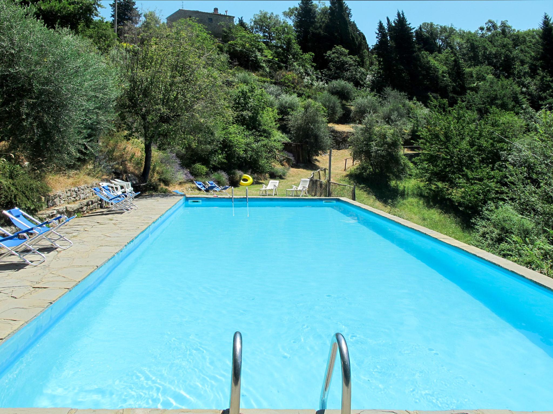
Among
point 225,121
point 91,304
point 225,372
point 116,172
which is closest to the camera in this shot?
point 225,372

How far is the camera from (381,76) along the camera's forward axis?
143ft

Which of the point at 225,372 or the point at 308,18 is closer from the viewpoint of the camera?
the point at 225,372

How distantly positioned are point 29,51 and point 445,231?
19176 mm

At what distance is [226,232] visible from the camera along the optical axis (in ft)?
32.2

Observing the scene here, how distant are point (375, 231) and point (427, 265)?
3.00 meters

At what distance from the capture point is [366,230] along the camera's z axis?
10367 mm

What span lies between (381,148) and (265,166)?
7710 millimetres

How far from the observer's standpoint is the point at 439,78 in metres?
44.7

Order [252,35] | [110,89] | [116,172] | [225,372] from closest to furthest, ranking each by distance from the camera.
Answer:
1. [225,372]
2. [110,89]
3. [116,172]
4. [252,35]

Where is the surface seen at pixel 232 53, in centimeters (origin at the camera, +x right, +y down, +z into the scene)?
(-464, -1630, 4012)

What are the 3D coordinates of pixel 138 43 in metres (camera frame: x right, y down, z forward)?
(-5.46, -6.50, 15.05)

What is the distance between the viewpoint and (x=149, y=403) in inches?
125

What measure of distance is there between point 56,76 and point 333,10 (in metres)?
48.7

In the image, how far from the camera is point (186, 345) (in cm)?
409

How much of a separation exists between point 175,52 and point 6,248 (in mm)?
10778

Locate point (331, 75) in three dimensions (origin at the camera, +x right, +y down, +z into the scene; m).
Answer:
(6.50, -15.43, 44.44)

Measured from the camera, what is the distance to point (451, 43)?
214 feet

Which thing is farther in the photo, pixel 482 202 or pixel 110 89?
pixel 482 202

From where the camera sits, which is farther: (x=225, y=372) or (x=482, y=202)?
(x=482, y=202)

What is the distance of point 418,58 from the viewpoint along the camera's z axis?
44.5 meters

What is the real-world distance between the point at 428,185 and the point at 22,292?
77.7ft

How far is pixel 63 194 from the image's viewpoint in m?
9.23
